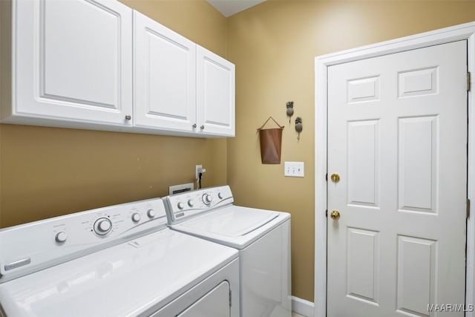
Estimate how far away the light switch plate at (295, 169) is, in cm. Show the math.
Opposite edges: (284, 169), (304, 169)
Actual size ≈ 18.4 cm
Apparent size = 304 - 284 = 20 px
Focal length ≈ 220 px
Distance = focal length * actual size / apparent size = 220 * 18.4 / 20 = 202.4 cm
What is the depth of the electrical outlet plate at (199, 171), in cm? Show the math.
Opposite edges: (197, 164), (197, 179)
Actual size ≈ 13.9 cm
Apparent size = 179 - 164 = 15 px
Distance = focal length * actual size / apparent size = 220 * 13.9 / 15 = 203.9 cm
